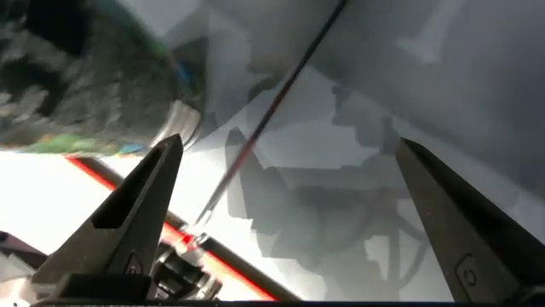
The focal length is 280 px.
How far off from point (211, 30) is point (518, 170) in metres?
0.218

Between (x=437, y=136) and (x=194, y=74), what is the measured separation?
166 mm

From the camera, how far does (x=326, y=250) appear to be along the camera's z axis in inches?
6.96

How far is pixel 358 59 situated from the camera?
0.622 ft

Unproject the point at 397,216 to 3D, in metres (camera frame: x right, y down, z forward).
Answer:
(0.080, 0.040, 0.176)

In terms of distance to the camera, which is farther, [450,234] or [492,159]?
[492,159]

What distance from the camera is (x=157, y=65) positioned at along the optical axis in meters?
0.115

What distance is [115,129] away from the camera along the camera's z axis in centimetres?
10.1

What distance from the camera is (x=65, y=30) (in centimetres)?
6.7

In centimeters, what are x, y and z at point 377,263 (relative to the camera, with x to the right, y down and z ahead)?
(6.7, 7.0, 17.4)

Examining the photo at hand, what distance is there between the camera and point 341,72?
0.189m

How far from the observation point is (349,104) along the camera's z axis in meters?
0.186

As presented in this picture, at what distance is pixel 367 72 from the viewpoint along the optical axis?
188 millimetres

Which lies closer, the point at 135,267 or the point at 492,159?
the point at 135,267

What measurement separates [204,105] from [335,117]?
88mm

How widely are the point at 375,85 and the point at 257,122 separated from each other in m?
0.083

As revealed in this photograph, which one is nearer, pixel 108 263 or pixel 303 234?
pixel 108 263

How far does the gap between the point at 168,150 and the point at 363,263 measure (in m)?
0.139

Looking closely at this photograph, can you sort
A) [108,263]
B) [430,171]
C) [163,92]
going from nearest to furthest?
[108,263], [430,171], [163,92]

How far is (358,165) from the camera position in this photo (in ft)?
0.595

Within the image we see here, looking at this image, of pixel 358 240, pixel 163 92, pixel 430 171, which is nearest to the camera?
pixel 430 171

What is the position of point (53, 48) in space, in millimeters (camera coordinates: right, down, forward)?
(-51, -24, 65)

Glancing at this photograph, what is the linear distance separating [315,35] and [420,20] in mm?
73
